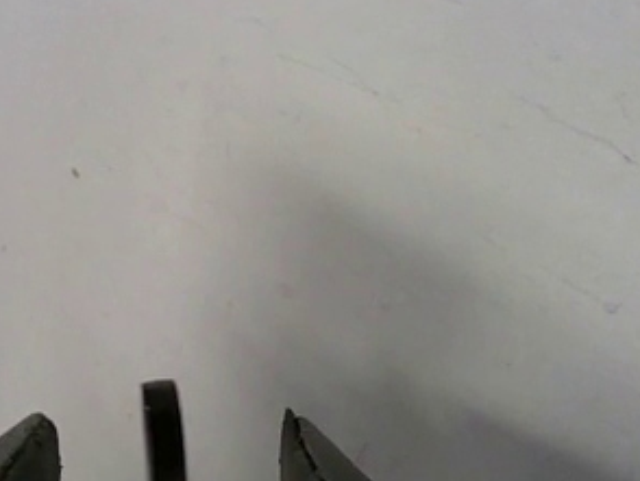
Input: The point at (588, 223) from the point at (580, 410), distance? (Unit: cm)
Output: around 3.3 centimetres
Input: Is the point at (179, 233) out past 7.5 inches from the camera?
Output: yes
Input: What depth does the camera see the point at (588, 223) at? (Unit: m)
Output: around 0.154 metres
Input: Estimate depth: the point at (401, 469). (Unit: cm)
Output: around 19.4 centimetres
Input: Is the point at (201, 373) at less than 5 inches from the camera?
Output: no
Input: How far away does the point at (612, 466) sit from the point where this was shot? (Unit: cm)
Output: around 15.0 centimetres
